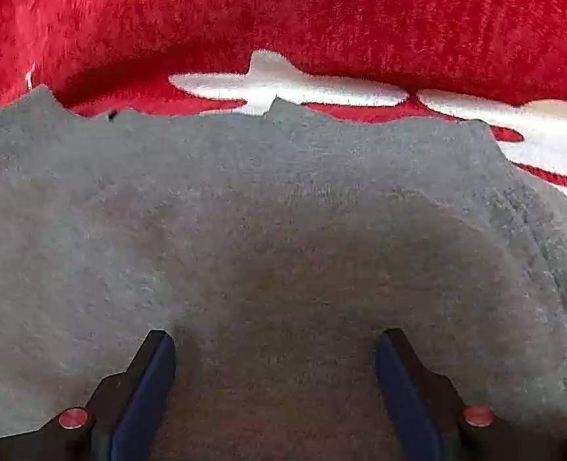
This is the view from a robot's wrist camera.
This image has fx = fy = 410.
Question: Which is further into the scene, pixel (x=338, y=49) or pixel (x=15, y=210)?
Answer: pixel (x=338, y=49)

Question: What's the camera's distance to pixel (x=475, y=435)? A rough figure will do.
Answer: approx. 7 cm

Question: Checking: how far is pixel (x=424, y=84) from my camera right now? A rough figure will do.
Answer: approx. 24 cm

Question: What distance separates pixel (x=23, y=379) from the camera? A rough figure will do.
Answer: approx. 12 cm

